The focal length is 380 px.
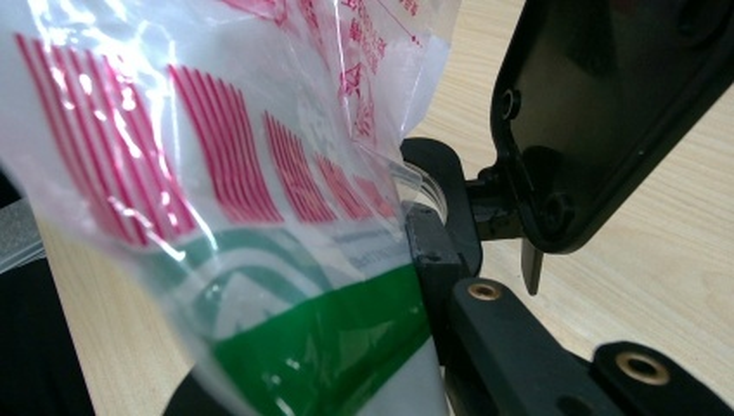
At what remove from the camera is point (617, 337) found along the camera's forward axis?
0.170 metres

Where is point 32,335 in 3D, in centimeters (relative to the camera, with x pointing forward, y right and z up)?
(28.9, -25.8, -9.9)

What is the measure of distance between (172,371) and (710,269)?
0.895ft

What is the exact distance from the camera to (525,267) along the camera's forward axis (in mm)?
165

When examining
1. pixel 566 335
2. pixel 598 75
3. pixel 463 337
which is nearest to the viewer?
pixel 463 337

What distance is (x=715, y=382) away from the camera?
0.505 feet

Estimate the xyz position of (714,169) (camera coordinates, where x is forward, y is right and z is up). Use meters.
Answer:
(0.226, 0.210, 0.023)

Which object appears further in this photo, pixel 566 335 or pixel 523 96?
pixel 566 335

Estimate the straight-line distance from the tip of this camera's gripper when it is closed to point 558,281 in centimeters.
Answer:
12.3

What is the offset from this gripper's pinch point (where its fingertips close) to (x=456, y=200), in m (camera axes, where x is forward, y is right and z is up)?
(0.018, 0.022, 0.009)

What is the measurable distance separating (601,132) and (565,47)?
3.1cm

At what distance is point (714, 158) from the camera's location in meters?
0.232

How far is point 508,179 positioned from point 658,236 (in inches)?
5.31

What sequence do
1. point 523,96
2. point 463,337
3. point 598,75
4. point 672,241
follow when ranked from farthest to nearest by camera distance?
point 672,241 > point 523,96 > point 598,75 > point 463,337

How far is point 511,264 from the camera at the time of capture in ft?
0.661

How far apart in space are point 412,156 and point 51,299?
33.8 cm

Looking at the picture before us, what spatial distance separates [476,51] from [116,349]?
1.188ft

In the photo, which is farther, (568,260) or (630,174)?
(568,260)

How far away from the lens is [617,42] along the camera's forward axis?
0.079m

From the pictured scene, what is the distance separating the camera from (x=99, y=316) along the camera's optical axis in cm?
21.5

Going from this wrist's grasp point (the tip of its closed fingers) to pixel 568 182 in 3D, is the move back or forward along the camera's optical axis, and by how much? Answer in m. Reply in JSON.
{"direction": "back", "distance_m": 0.019}

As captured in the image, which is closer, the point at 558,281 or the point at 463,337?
the point at 463,337

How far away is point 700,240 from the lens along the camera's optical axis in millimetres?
196

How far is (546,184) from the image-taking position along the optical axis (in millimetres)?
105

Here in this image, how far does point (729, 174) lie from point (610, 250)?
98 millimetres

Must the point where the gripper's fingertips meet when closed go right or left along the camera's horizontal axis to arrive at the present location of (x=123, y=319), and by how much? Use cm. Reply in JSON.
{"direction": "left", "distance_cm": 14.6}

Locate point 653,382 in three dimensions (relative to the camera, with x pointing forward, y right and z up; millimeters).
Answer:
(51, 39, -24)
